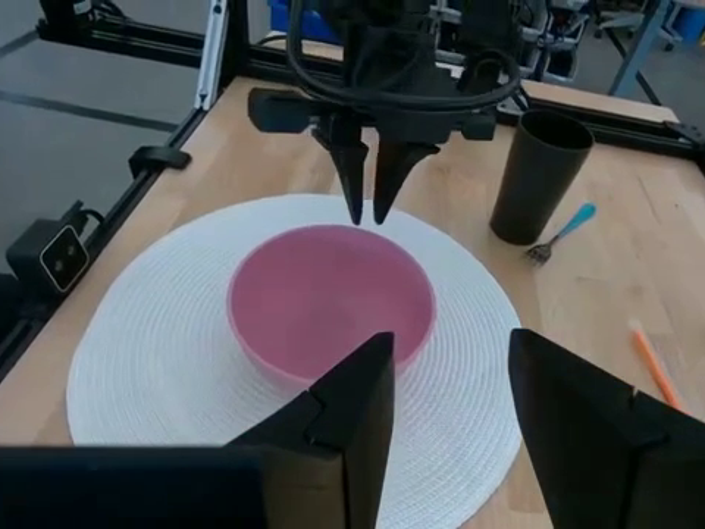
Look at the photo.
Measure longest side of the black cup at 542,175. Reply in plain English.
143 millimeters, roughly.
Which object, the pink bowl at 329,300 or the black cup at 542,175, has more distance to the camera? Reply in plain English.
The black cup is farther.
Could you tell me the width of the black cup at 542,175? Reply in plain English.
It measures about 67 millimeters.
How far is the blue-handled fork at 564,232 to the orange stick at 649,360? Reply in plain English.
Close to 176 millimeters.
